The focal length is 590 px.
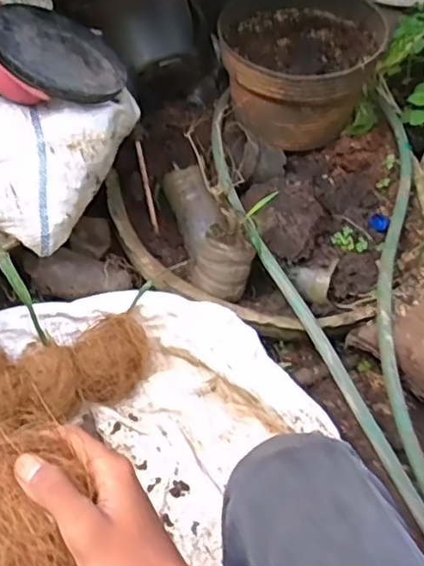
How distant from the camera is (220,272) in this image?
0.88 m

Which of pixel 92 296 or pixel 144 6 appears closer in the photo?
pixel 92 296

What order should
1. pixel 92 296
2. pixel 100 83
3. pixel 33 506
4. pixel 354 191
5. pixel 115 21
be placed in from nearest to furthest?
pixel 33 506 < pixel 100 83 < pixel 92 296 < pixel 115 21 < pixel 354 191

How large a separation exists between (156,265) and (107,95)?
0.26 meters

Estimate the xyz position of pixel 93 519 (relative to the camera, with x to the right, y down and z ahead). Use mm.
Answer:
(-69, 136, 350)

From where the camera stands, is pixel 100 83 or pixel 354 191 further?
pixel 354 191

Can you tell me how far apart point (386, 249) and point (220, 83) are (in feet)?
1.51

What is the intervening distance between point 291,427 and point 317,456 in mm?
362

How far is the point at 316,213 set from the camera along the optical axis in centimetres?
94.0

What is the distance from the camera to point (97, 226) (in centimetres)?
96.4

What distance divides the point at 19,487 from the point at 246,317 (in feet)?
1.80

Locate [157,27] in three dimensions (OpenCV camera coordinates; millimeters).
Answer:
(-95, -452, 1004)

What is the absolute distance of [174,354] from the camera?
34.81 inches

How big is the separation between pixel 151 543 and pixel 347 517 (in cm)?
14.3

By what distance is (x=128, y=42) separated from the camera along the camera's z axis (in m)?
1.00

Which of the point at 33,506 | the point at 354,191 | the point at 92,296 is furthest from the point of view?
the point at 354,191

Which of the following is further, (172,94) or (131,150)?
(172,94)

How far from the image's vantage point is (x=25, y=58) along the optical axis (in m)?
0.73

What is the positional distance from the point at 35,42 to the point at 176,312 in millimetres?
425

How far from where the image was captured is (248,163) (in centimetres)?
101.4

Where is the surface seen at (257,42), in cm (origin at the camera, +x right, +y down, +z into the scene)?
(8.5, -44.4, 106.3)

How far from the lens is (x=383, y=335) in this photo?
0.86 m

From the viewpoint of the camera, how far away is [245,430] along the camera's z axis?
86.0 centimetres
